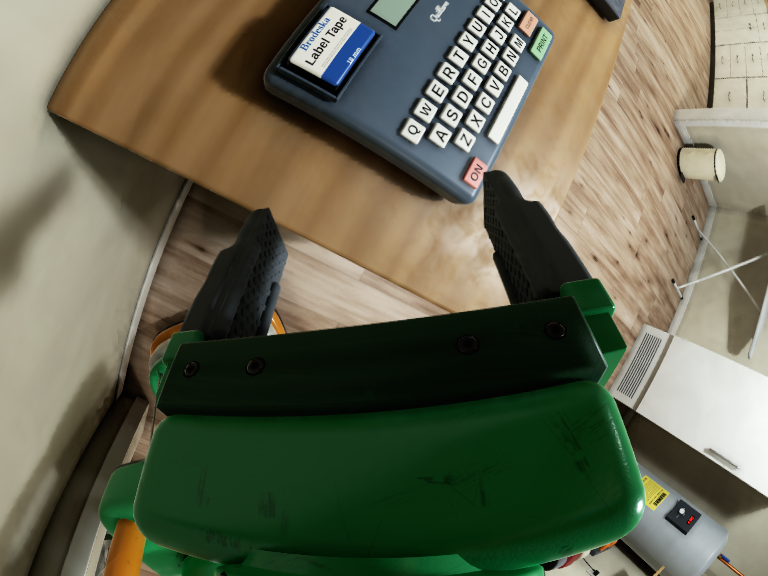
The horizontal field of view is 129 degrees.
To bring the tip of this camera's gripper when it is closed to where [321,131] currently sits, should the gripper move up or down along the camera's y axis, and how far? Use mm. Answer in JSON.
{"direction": "up", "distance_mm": 119}

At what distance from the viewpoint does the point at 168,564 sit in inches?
14.22

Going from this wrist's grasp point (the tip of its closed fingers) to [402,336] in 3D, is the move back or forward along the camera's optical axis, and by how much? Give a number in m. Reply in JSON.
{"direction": "back", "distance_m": 0.084}

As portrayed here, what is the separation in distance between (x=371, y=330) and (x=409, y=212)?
300 millimetres

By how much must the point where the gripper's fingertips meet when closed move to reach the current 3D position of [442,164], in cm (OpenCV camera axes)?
(5.7, -8.1, 14.9)

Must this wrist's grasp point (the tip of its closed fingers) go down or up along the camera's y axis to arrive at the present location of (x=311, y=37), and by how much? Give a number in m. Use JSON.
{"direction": "up", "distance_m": 0.165}

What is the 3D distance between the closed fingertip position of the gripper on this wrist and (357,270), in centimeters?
110.9

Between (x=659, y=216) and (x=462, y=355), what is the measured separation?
8.796 ft

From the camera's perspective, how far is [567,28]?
0.35m

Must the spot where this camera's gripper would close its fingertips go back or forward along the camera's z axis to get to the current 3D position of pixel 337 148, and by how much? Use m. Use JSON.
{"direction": "forward", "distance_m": 0.163}

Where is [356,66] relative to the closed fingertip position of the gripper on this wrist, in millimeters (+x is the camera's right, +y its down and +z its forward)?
(-21, -158, 101)

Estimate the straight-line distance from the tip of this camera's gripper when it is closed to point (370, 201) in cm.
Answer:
19.6

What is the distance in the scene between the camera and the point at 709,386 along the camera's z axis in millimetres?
1389

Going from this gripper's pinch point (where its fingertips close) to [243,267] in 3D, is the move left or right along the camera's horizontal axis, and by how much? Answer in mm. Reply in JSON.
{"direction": "left", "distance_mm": 47}

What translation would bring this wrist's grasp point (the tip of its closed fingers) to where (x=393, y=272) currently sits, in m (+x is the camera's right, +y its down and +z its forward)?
(0.013, 0.017, 0.215)

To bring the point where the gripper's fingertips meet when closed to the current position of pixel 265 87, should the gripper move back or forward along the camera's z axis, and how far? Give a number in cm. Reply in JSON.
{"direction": "forward", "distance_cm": 10.6}

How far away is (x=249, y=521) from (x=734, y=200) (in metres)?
3.70

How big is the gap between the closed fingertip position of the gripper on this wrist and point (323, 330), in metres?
0.09

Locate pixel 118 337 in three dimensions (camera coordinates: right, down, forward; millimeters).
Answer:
(-847, 158, 851)

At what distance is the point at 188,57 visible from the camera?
0.24 meters
